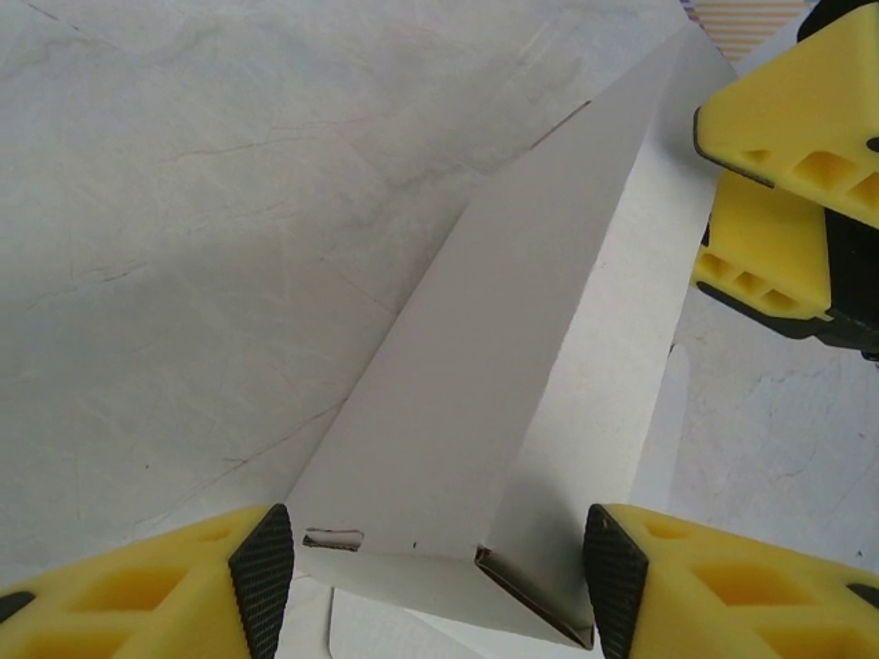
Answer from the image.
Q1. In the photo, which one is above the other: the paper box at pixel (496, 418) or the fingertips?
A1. the paper box at pixel (496, 418)

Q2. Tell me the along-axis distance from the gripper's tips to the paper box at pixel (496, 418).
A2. approx. 2.5 centimetres

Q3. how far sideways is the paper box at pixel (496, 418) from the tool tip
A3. right: 1.3 centimetres

